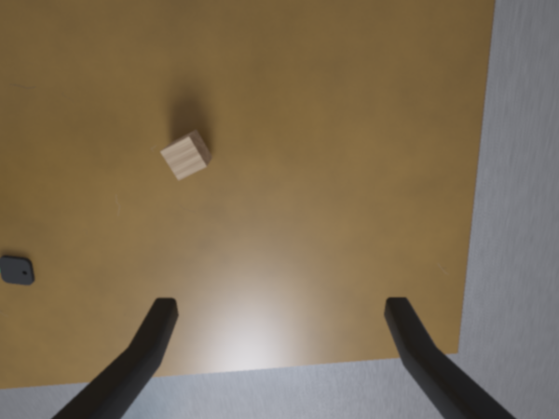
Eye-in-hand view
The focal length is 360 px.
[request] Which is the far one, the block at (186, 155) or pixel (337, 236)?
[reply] Pixel (337, 236)
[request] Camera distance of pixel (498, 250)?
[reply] Roughly 39.0 in
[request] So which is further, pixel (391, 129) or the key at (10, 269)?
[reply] The key at (10, 269)
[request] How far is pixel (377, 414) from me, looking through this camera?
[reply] Roughly 49.7 in
